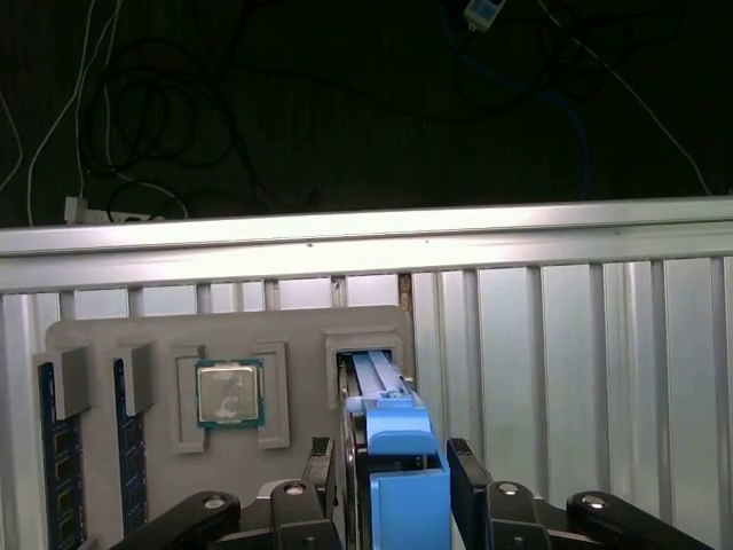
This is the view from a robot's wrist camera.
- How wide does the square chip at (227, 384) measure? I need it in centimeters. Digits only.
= 3.5
